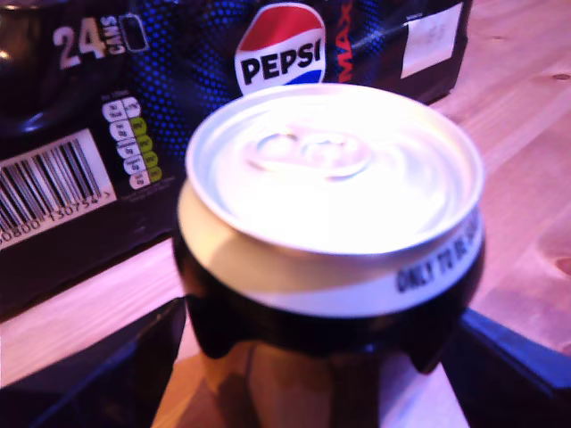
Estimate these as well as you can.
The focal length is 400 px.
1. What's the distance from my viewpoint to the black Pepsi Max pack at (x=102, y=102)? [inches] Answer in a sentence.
It's roughly 6.2 in from the lens.
